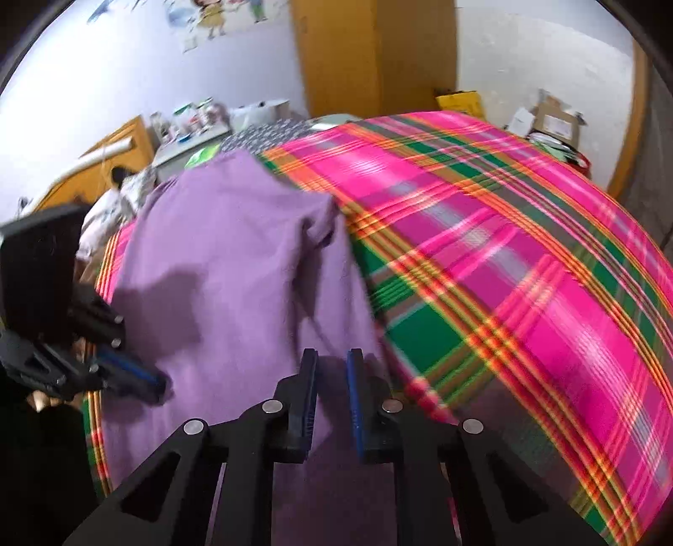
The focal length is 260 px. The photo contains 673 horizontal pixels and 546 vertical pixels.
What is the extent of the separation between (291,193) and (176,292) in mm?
129

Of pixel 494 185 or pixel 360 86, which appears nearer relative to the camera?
pixel 494 185

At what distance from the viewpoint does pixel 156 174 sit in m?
0.999

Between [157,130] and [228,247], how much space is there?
1.557 metres

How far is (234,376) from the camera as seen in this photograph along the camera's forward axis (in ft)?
0.438

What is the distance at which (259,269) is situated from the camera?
0.586 feet

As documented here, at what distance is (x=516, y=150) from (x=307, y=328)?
0.439 m

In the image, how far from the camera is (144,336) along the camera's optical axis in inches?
6.33

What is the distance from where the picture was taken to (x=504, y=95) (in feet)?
2.613

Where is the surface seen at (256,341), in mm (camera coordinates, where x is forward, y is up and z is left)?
(145, -31, 46)

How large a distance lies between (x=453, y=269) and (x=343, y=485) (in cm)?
15.6

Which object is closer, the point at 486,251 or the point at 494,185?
the point at 486,251

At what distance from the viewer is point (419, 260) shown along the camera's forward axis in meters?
0.184

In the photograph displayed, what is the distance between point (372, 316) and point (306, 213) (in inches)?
3.80

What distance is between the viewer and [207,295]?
174 millimetres

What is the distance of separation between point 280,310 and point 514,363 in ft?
0.488

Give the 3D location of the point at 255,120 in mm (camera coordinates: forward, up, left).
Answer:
(1187, 947, 453)

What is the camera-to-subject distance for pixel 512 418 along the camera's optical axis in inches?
4.23

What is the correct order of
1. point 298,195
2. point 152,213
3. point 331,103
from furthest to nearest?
point 331,103 > point 152,213 > point 298,195

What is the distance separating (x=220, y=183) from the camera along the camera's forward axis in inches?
10.58

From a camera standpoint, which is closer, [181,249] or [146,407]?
[146,407]

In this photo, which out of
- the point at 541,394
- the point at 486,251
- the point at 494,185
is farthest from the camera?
the point at 494,185

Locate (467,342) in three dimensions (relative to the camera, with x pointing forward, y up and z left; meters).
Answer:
(0.141, -0.032, -0.080)
